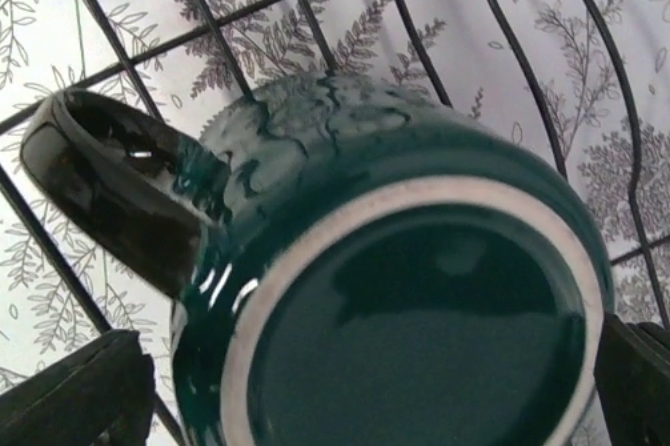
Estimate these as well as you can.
In the wrist camera image, what side-to-side and up-down translation aligns the tool tip with the dark green mug located at (370,248) (millimetres)? Answer in JSON. Use signs: + is right and up. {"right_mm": -3, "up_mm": 20}
